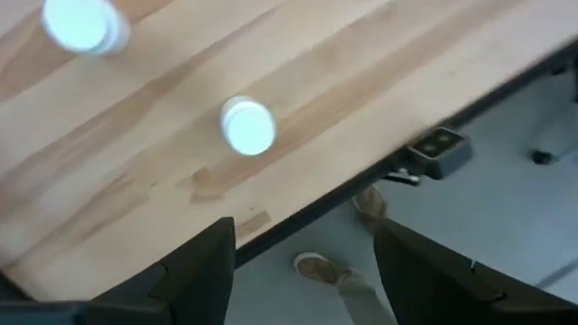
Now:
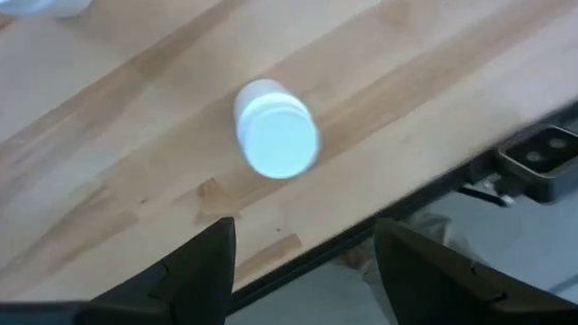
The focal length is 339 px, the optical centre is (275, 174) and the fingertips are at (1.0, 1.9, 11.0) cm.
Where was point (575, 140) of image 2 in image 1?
[452, 135]
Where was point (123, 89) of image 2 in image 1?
[142, 102]
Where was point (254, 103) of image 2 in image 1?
[233, 109]
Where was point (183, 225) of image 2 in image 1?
[181, 204]
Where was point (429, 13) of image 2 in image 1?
[349, 52]
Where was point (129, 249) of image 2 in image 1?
[140, 223]
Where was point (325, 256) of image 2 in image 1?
[290, 230]
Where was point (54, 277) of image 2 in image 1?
[81, 248]
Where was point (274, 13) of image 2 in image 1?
[246, 52]
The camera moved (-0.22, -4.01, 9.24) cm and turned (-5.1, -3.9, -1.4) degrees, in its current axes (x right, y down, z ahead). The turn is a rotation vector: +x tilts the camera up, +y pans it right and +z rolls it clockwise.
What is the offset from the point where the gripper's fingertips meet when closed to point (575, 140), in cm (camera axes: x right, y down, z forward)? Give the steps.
In image 1: (452, 135)
Lens distortion: small
With the camera's turn undone = (452, 135) rotated by (5.1, 3.9, 1.4) degrees = (487, 107)
Parallax in x = 487 − 575 = -88 px
Pixels from centre = 487 − 275 = 212 px
Depth = (focal length × move right − pixels from centre × move ahead) ÷ parallax = (339 × (-0.22) − 212 × 9.24) ÷ (-88) = (-74.58 − 1958.88) ÷ (-88) = -2033.46 ÷ (-88) = 23.1 cm
Right of the camera ≈ 20.7 cm
Down from the camera ≈ -2.4 cm
From the fingertips = (right, down, depth) − fingertips = (20.7, -2.4, 23.1) − (1.0, 1.9, 11.0) = (19.7, -4.3, 12.1) cm
Between the fingers? no
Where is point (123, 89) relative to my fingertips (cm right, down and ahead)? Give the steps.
In image 1: (142, 102)
Lens distortion: small
With the camera's turn undone = (142, 102) rotated by (5.1, 3.9, 1.4) degrees = (167, 69)
Parallax in x = 167 − 123 = 44 px
Pixels from centre = 167 − 275 = -108 px
Depth = (focal length × move right − pixels from centre × move ahead) ÷ parallax = (339 × (-0.22) − (-108) × 9.24) ÷ 44 = (-74.58 − (-997.92)) ÷ 44 = 923.34 ÷ 44 = 21.0 cm
Right of the camera = (x − centre x) × depth ÷ focal length = (123 − 275) × 21.0 ÷ 339 = -9.4 cm
Down from the camera = (y − centre y) × depth ÷ focal length = (89 − 174) × 21.0 ÷ 339 = -5.3 cm
From the fingertips = (right, down, depth) − fingertips = (-9.4, -5.3, 21.0) − (1.0, 1.9, 11.0) = (-10.4, -7.2, 10.0) cm
Between the fingers? no
